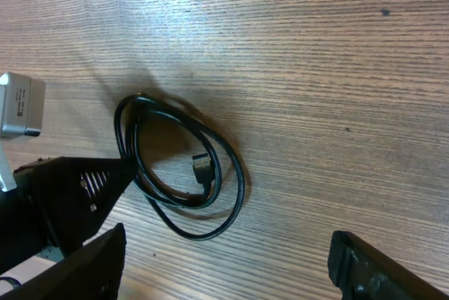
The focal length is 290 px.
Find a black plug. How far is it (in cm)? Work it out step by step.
Location: (203, 165)
Edges: (202, 154), (205, 184)
Size in the image = √((205 − 202)² + (184 − 154)²) = 30 px
Actual size ≈ 2.6 cm
Depth = focal length × actual size ÷ size in the image = 290 × 2.6 ÷ 30 = 25.1 cm
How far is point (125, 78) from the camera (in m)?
0.26
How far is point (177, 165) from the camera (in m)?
0.27
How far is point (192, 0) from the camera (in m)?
0.21
